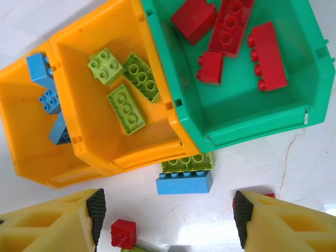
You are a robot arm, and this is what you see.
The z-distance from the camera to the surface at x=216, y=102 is 24.7 centimeters.
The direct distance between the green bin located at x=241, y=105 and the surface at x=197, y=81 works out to 5.9 centimeters.
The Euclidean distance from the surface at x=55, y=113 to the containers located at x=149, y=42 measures 21.8 centimeters.
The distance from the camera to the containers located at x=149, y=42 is 19.4 centimeters.
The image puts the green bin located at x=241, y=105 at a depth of 23.8 centimeters.
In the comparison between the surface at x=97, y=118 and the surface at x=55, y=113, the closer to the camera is the surface at x=97, y=118.
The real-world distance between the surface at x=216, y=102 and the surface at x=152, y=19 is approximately 11.7 centimeters.
